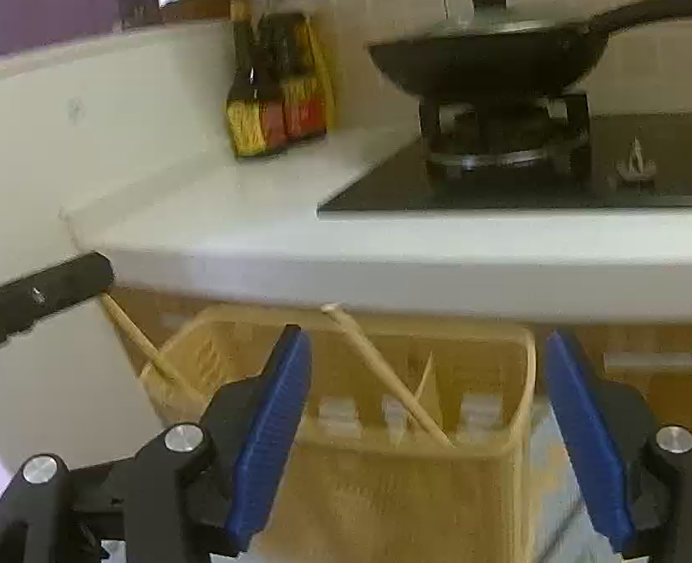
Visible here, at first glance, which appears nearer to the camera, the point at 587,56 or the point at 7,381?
the point at 587,56

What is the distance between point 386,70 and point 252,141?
12.63 inches

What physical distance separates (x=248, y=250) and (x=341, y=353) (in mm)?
242

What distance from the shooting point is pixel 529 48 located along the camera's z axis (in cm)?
45.4

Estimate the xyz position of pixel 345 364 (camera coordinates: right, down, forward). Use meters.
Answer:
(-0.001, 0.043, 0.263)

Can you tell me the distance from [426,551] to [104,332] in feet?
1.967

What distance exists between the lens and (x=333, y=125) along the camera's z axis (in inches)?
39.72

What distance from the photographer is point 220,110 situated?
862 millimetres

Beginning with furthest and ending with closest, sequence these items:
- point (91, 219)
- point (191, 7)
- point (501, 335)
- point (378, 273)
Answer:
point (191, 7) > point (91, 219) > point (378, 273) > point (501, 335)

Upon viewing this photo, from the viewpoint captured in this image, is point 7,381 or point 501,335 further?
point 7,381

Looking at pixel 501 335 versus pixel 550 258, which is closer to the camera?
pixel 501 335

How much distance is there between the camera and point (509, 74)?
495 millimetres

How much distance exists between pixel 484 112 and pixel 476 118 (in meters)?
0.015

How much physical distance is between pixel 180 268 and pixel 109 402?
0.987 ft

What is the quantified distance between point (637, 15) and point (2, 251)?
74.3cm

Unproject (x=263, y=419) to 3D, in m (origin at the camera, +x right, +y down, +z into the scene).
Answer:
(-0.016, 0.027, 0.096)

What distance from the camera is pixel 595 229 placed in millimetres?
365

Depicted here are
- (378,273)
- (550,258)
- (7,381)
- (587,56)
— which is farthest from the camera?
(7,381)

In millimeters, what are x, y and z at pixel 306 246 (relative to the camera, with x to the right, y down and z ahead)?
(-36, -31, 457)

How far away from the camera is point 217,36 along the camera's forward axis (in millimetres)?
830

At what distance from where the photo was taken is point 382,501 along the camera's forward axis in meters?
0.208

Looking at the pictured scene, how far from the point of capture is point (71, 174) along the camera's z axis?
2.020 feet

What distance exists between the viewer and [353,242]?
1.455ft
